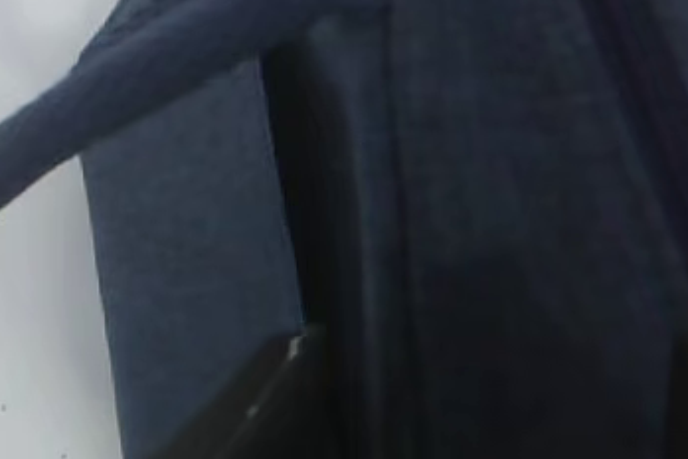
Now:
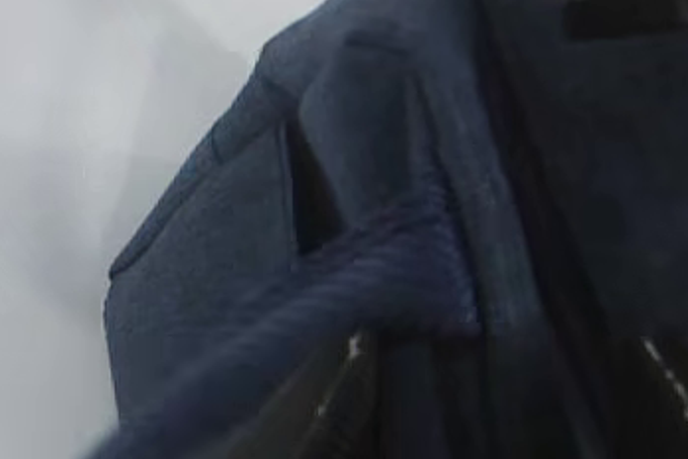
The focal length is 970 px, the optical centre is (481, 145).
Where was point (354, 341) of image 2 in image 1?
on the gripper
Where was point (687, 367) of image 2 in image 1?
on the gripper
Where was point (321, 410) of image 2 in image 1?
on the gripper
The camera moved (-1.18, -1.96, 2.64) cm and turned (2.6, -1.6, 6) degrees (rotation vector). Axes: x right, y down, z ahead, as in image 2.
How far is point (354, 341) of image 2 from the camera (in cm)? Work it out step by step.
In image 1: it moves with the camera, so can't triangulate
Depth by eye ≈ 11.0 cm
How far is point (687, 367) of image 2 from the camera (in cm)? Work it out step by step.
In image 1: it moves with the camera, so can't triangulate
Depth by eye ≈ 10.4 cm
